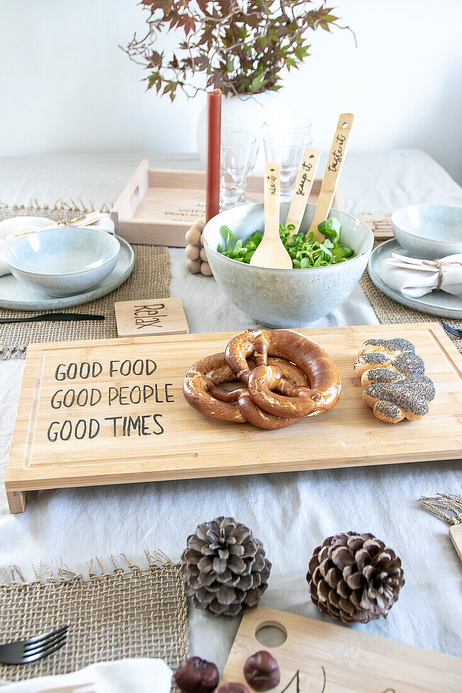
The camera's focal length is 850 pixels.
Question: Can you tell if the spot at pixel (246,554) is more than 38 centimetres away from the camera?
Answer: Yes.

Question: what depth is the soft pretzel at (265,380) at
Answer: Somewhere near 98.0 centimetres.

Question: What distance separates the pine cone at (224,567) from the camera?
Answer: I'd estimate 82.9 centimetres.

